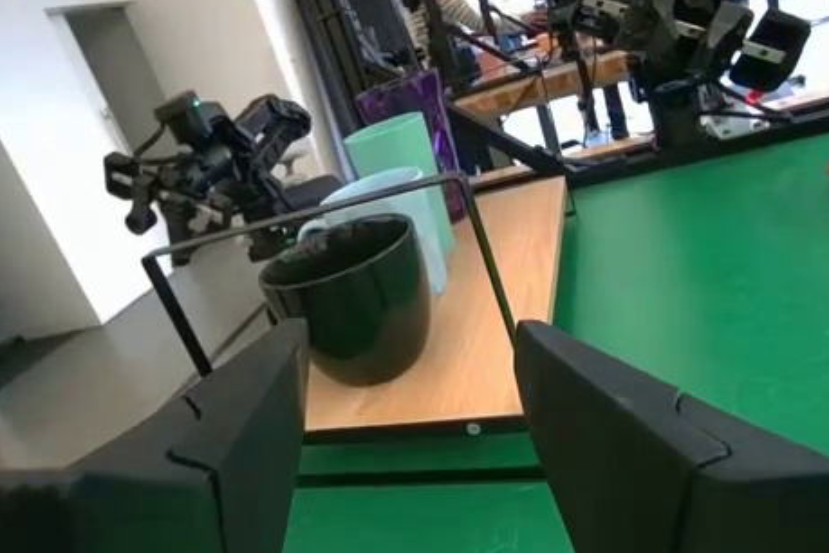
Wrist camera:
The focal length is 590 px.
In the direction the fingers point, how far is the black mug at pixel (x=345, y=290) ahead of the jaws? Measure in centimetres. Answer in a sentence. Looking down the gripper's axis, the fingertips are behind the black mug at pixel (x=345, y=290) by 22.3 centimetres.
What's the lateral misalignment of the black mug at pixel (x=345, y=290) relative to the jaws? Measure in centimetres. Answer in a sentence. With respect to the gripper tips, the lateral displacement of the black mug at pixel (x=345, y=290) is 2.8 centimetres left.
